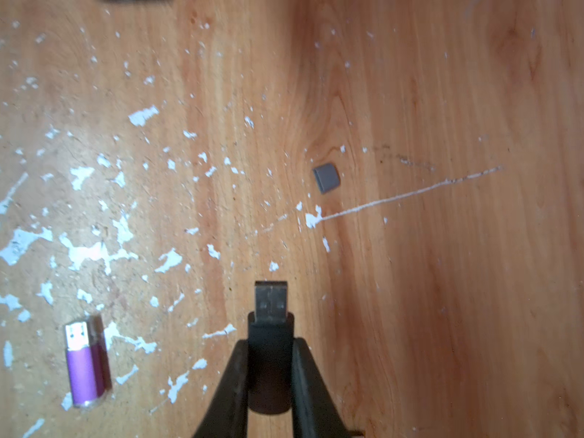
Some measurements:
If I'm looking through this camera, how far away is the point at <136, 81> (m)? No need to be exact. 0.16
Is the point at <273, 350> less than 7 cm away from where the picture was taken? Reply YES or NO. NO
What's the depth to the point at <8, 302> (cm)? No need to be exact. 14
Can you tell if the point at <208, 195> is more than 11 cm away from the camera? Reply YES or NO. YES
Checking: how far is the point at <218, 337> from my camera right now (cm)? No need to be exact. 17
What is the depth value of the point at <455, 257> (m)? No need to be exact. 0.22
